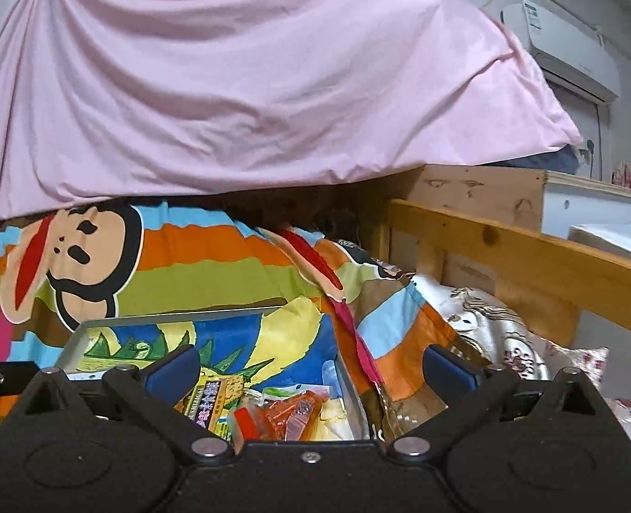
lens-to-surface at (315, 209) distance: 82.2 cm.
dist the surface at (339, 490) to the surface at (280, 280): 48.6 cm.
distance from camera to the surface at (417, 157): 56.2 cm.
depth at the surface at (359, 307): 45.3 cm.
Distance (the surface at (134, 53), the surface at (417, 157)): 63.5 cm.
